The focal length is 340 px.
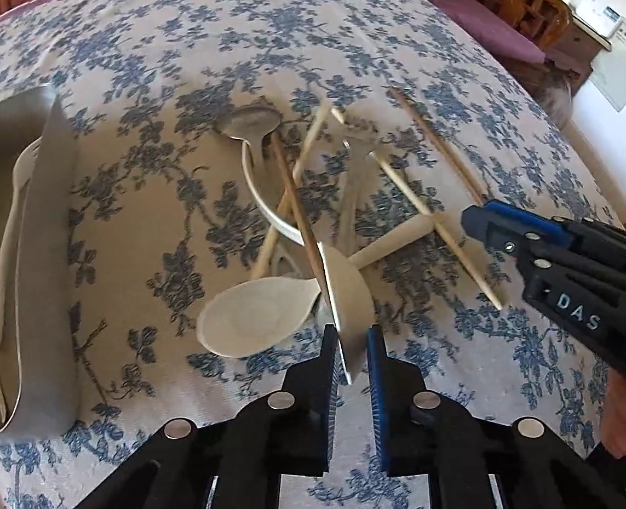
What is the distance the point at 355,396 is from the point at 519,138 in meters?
0.320

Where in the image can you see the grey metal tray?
(56, 230)

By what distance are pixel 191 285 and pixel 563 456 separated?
0.172 metres

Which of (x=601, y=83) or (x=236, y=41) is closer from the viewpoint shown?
(x=236, y=41)

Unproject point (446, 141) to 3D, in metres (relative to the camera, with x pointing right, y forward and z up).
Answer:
(0.115, 0.266, 0.100)

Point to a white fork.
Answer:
(12,230)

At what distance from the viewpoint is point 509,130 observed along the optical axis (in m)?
0.305

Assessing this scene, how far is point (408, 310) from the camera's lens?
0.185 m

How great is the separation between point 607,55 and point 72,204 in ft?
6.472

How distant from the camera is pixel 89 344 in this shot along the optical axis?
0.144m

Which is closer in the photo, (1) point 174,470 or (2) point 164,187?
(1) point 174,470

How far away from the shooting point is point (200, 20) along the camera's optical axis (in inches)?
12.02

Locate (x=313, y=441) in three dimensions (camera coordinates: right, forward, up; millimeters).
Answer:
(-1, 69, -42)

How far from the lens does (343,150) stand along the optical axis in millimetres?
235

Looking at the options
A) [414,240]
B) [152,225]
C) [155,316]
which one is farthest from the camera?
[414,240]

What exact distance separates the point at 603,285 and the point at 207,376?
0.593 ft

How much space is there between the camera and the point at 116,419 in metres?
0.130

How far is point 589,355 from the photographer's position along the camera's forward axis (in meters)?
0.189

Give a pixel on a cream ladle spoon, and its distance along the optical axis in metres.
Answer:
(349,296), 0.135 metres

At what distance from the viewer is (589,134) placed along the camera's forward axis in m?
1.220
